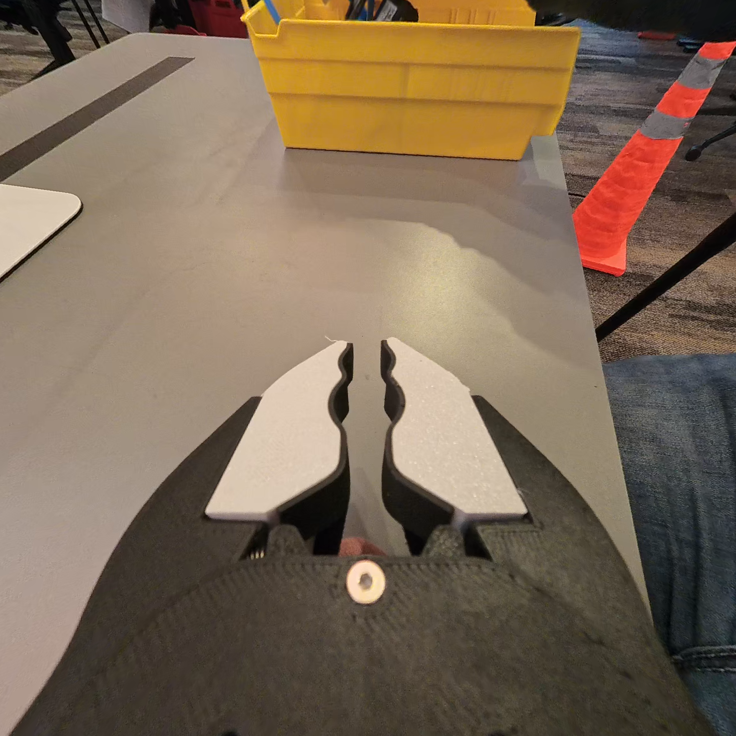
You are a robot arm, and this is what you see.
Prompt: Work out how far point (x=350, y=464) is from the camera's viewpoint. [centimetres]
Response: 17.1 centimetres.

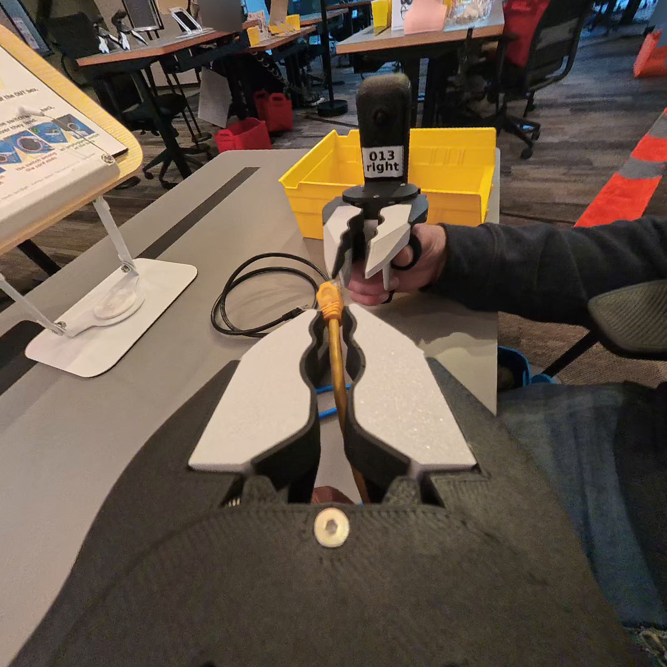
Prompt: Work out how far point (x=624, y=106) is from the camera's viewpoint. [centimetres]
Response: 244.1 centimetres.

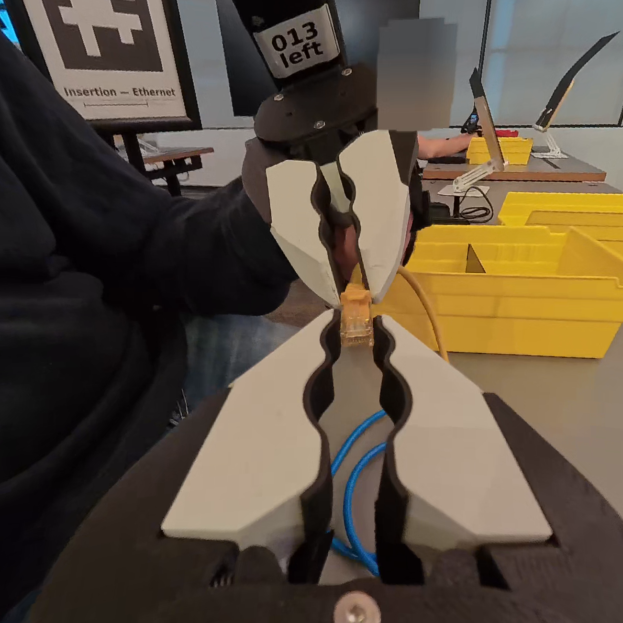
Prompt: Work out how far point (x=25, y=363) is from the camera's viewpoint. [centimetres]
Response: 28.4 centimetres.

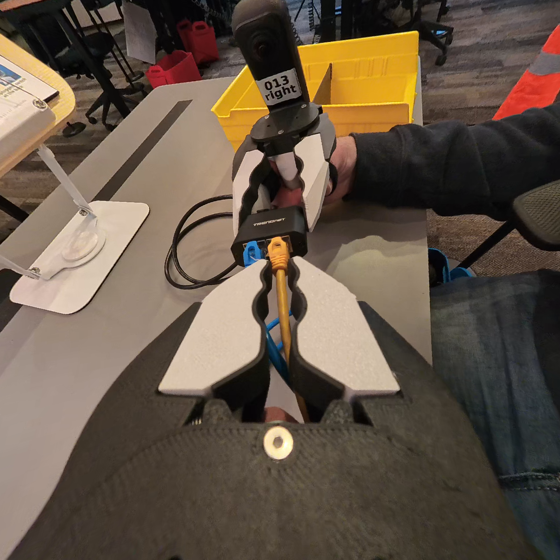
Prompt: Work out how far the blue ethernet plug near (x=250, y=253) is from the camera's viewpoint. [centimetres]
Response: 15.9 centimetres.

